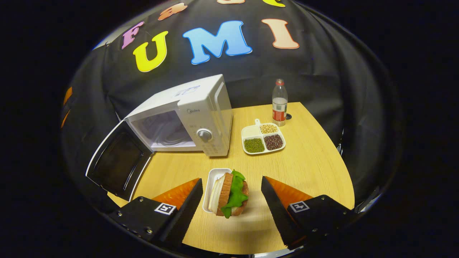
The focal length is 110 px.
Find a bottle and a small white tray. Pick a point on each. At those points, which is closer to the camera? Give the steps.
Bottle: at (279, 91), depth ≈ 37.5 cm
Small white tray: at (251, 132), depth ≈ 46.0 cm
Depths: 37.5 < 46.0
Answer: bottle
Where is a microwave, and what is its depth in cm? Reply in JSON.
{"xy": [196, 103], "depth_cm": 25.2}
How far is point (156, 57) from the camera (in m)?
0.43
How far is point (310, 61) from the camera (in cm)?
41.7
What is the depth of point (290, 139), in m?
0.40
